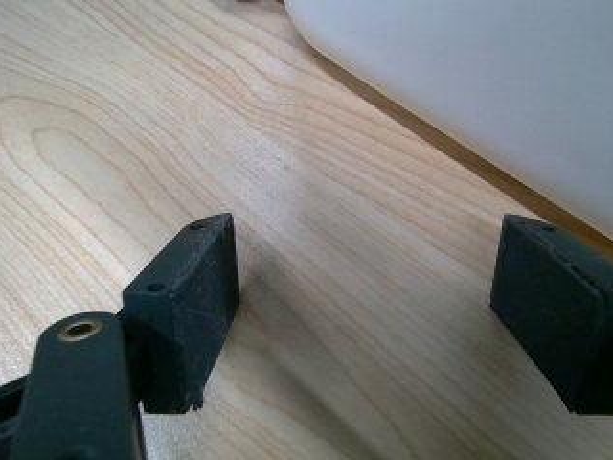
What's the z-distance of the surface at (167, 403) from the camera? about 70 mm
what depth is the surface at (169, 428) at about 93 mm
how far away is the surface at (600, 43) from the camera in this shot about 70 mm
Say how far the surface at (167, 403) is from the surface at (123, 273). about 51 mm
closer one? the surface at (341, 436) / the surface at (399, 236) the surface at (341, 436)
